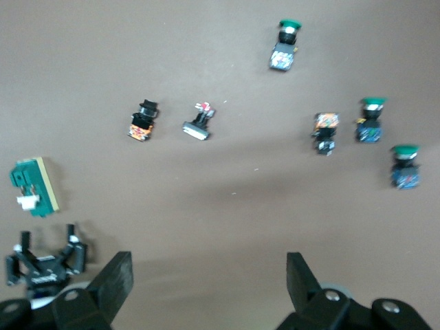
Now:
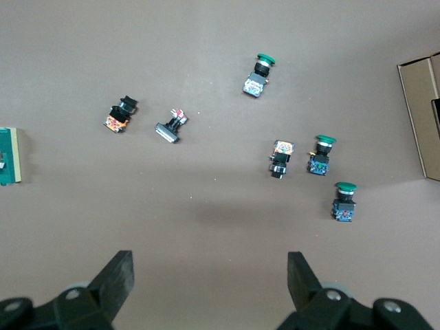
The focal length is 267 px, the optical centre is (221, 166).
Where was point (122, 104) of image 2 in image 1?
[143, 109]
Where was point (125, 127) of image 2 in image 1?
[150, 133]
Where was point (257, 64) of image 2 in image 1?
[281, 32]
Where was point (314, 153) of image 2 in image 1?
[363, 119]
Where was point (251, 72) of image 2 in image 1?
[276, 43]
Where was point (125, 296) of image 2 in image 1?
on the gripper
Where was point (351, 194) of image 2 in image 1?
[414, 156]
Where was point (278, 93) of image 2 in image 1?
[310, 60]
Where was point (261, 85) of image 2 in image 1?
[291, 55]
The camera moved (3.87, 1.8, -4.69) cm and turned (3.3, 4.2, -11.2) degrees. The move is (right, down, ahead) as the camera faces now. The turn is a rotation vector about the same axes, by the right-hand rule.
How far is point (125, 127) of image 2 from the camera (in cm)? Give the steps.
Same point in image 1: (150, 133)
Lens distortion: small
Without the rotation = (150, 133) rotated by (-3.3, -4.2, 11.2) degrees = (136, 133)
Disparity in x = 136 - 125 = 11 px
Pixels from centre = 136 - 221 = -85 px
Depth = (focal length · move right - pixels from centre · move ahead) / disparity = (267 · 3.87 - (-85) · (-4.69)) / 11 = (1033.29 - 398.65) / 11 = 634.64 / 11 = 57.7 cm
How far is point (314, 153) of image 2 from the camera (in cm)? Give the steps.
Same point in image 1: (363, 119)
Lens distortion: small
Without the rotation = (363, 119) rotated by (-3.3, -4.2, 11.2) degrees = (343, 161)
Disparity in x = 343 - 314 = 29 px
Pixels from centre = 343 - 221 = 122 px
Depth = (focal length · move right - pixels from centre · move ahead) / disparity = (267 · 3.87 - 122 · (-4.69)) / 29 = (1033.29 - (-572.18)) / 29 = 1605.47 / 29 = 55.4 cm
